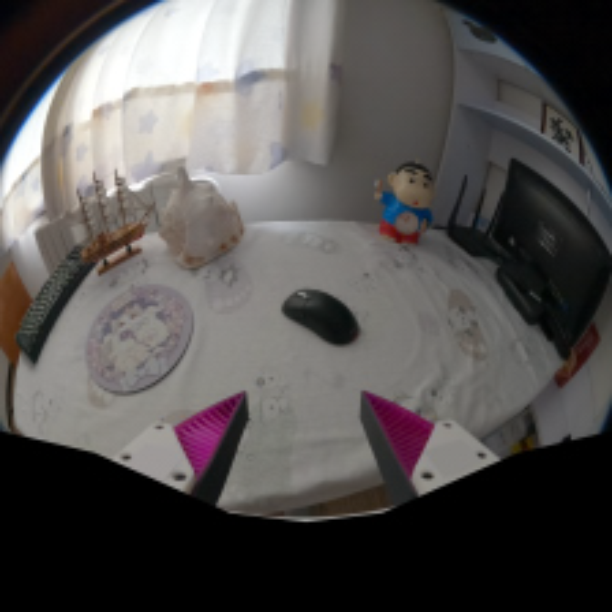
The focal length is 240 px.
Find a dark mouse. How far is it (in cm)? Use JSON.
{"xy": [321, 312], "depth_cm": 35.5}
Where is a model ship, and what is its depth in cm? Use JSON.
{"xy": [110, 230], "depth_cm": 37.6}
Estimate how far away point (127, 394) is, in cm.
24.2
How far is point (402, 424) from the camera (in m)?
0.105
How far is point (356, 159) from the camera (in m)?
0.717
